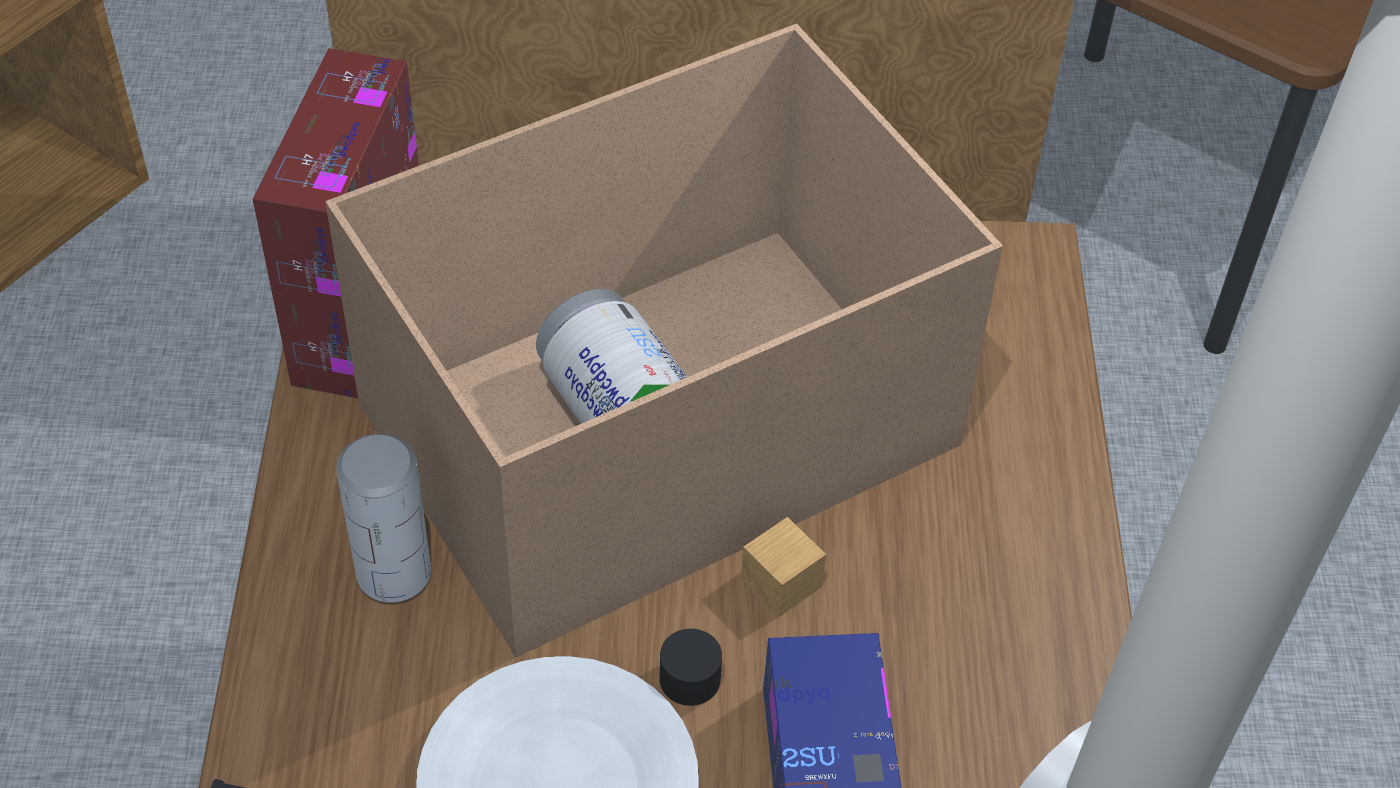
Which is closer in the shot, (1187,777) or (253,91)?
(1187,777)

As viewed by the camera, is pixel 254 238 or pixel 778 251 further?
pixel 254 238

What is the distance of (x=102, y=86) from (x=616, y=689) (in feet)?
4.688

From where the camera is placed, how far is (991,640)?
1.412 metres

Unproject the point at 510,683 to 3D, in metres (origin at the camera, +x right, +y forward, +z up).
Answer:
(-0.129, 1.362, -0.197)

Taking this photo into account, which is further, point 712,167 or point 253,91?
point 253,91

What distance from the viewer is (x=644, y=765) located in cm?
133.5

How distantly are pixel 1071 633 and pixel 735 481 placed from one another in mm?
265

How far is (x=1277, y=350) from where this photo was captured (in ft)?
2.587

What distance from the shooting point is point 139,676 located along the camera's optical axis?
212.7cm

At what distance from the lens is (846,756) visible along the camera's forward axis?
1275 millimetres

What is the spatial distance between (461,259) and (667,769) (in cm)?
40.5

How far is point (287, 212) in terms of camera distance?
4.544 feet

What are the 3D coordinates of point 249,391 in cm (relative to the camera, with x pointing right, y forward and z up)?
(-53.5, 237.6, 0.3)

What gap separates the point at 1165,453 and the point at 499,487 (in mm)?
1299

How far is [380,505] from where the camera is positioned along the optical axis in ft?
4.341

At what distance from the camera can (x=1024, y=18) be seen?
1.773m

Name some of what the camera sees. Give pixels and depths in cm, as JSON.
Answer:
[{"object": "box", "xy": [312, 170], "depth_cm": 140.0}, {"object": "cap", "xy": [690, 667], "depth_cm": 135.4}]
